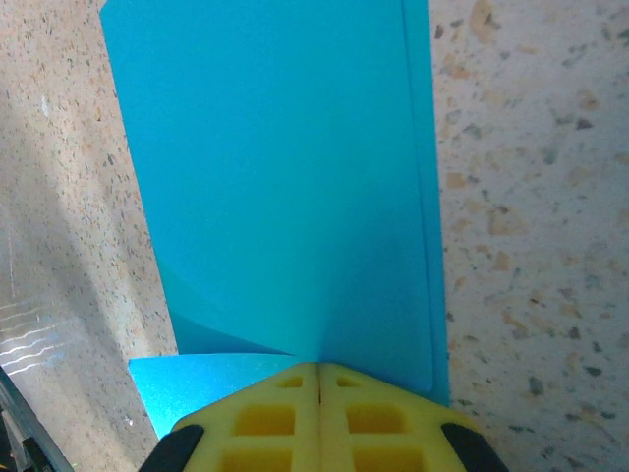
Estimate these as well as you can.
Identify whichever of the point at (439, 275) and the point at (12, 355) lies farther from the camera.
The point at (12, 355), by depth.
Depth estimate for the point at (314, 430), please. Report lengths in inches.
Its depth is about 2.5 inches.
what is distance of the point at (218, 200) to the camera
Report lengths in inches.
Somewhere near 4.1 inches.
